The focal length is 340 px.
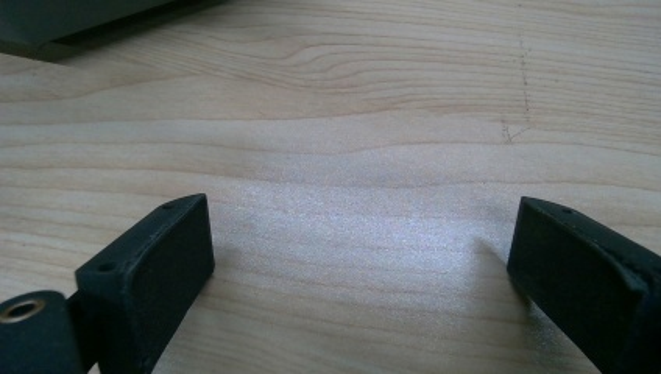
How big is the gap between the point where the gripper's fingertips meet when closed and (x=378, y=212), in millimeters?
35

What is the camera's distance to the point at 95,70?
0.097 metres

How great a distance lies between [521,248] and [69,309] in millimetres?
71

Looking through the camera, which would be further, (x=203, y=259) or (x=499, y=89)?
(x=499, y=89)

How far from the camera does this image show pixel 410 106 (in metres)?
0.093

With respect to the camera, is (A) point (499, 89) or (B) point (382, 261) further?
(A) point (499, 89)

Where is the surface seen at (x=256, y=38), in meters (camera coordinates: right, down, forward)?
(-0.023, -0.046, 0.105)

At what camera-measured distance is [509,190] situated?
0.081 meters

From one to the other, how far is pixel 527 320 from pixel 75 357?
2.94 inches

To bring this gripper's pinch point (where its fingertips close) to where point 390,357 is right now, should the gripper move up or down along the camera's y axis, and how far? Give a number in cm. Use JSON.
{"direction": "down", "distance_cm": 2.6}

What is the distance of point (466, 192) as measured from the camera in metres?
0.081

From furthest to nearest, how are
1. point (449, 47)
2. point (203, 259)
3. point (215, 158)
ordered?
point (449, 47) > point (215, 158) > point (203, 259)

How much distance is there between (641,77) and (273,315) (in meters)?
0.123

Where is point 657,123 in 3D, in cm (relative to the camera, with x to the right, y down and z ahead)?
(8.9, -1.7, 9.2)

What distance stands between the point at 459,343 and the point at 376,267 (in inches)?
0.83

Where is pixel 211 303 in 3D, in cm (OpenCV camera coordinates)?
(-2.4, 2.3, 6.8)

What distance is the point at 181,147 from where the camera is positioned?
3.36 inches

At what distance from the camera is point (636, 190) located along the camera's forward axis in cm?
8.2

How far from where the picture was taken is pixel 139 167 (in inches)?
3.24

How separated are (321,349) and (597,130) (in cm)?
9.1

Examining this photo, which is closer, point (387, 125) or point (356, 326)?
point (356, 326)

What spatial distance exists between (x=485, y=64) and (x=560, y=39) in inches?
1.16

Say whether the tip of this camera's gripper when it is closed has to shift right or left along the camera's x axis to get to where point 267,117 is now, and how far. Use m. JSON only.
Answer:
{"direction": "left", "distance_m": 0.025}

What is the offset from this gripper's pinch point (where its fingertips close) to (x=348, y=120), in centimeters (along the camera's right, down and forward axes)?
(-0.4, -2.4, -2.2)

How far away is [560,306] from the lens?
5.4 centimetres

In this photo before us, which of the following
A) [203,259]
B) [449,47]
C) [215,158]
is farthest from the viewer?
[449,47]

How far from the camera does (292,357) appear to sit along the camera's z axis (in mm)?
64
